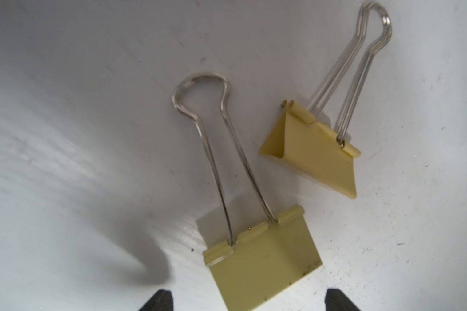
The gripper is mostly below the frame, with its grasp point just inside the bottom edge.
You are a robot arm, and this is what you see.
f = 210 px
fingertips to the pale yellow binder clip at (264,265) along approach axis: 7 mm
sideways offset of the pale yellow binder clip at (264,265) from fingertips: 7 mm to the right
EE-frame vertical error the pale yellow binder clip at (264,265): 11 mm up
